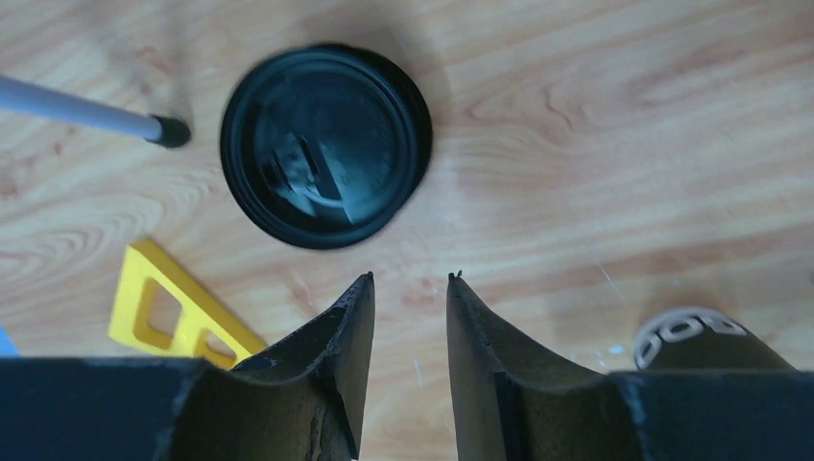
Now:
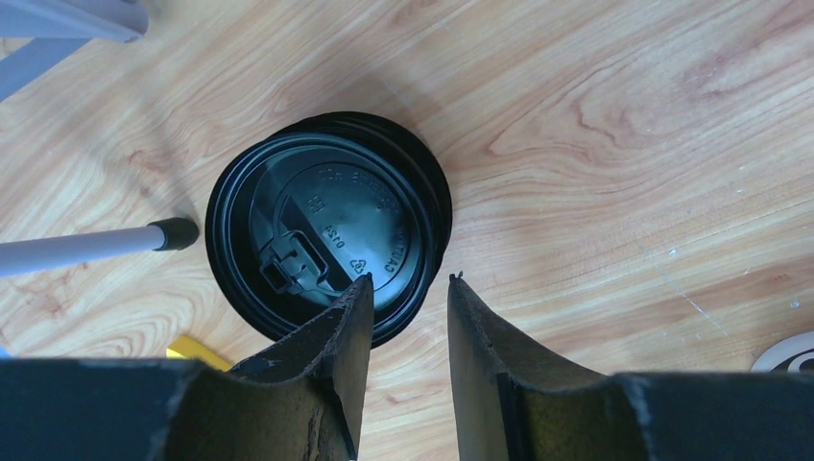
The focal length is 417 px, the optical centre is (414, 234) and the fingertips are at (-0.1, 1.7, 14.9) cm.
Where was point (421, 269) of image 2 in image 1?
[395, 196]
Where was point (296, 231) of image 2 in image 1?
[300, 138]
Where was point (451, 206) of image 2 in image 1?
[430, 154]
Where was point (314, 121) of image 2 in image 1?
[337, 48]
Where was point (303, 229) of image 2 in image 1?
[307, 137]
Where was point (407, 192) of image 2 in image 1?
[405, 126]
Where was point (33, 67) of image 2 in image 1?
out of view
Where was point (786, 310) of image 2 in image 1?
[670, 288]
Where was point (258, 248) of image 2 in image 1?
[260, 147]
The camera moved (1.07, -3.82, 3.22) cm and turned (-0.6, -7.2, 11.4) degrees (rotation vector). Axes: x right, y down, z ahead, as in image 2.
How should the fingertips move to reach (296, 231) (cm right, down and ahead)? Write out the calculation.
Same point in image 1: (300, 138)
Lens distortion: small
Without the rotation = (300, 138) rotated by (0.6, 7.2, -11.4) degrees = (338, 155)
Parallax in y = 155 - 231 = -76 px
Pixels from centre = 155 - 234 = -79 px
Depth = (focal length * move down - pixels from centre * move ahead) / parallax = (417 * (-3.82) - (-79) * 3.22) / (-76) = (-1592.94 - (-254.38)) / (-76) = -1338.56 / (-76) = 17.6 cm
Right of the camera = (x - centre x) * depth / focal length = (296 - 414) * 17.6 / 417 = -5.0 cm
Down from the camera = (y - centre y) * depth / focal length = (231 - 234) * 17.6 / 417 = -0.1 cm
From the fingertips = (right, down, depth) - fingertips = (-5.0, -0.1, 17.6) - (-0.1, 1.7, 14.9) = (-4.9, -1.8, 2.7) cm
Between the fingers? no
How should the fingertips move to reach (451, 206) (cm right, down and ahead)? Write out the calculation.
Same point in image 1: (430, 154)
Lens distortion: small
Without the rotation = (430, 154) rotated by (0.6, 7.2, -11.4) degrees = (466, 142)
Parallax in y = 142 - 206 = -64 px
Pixels from centre = 142 - 234 = -92 px
Depth = (focal length * move down - pixels from centre * move ahead) / parallax = (417 * (-3.82) - (-92) * 3.22) / (-64) = (-1592.94 - (-296.24)) / (-64) = -1296.7 / (-64) = 20.3 cm
Right of the camera = (x - centre x) * depth / focal length = (451 - 414) * 20.3 / 417 = 1.8 cm
Down from the camera = (y - centre y) * depth / focal length = (206 - 234) * 20.3 / 417 = -1.4 cm
From the fingertips = (right, down, depth) - fingertips = (1.8, -1.4, 20.3) - (-0.1, 1.7, 14.9) = (1.9, -3.1, 5.4) cm
Between the fingers? no
